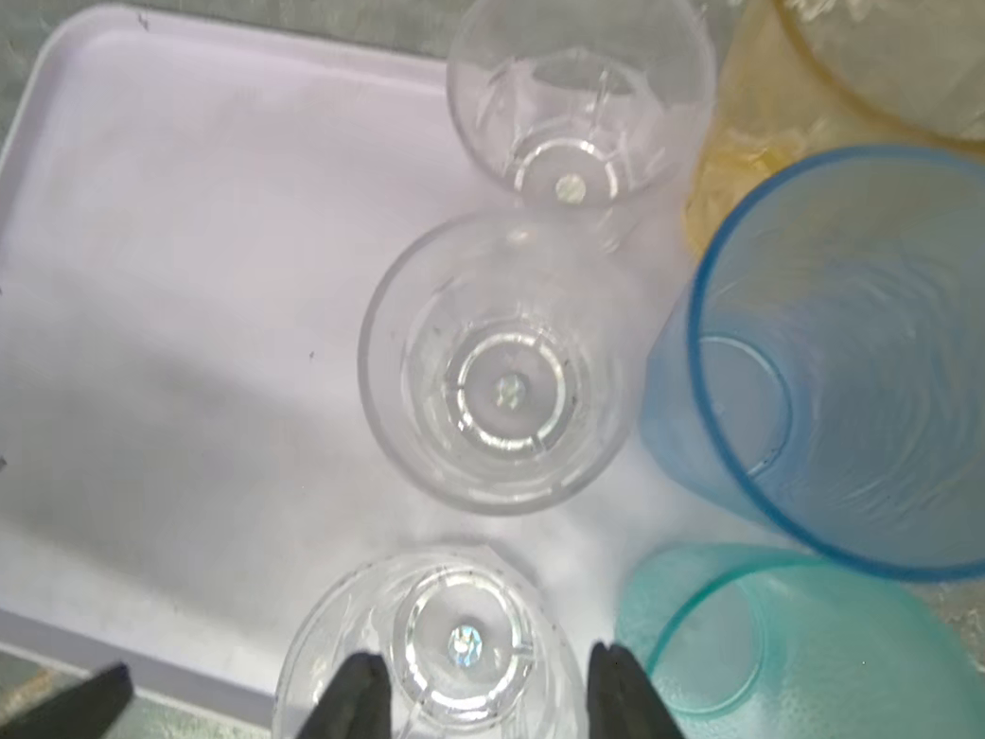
<question>Does reaching the tray at (225,168) mean moving the hand left or right?</question>
<answer>Left.</answer>
<question>The tray at (225,168) is how far from the camera?</question>
<answer>30.2 cm.</answer>
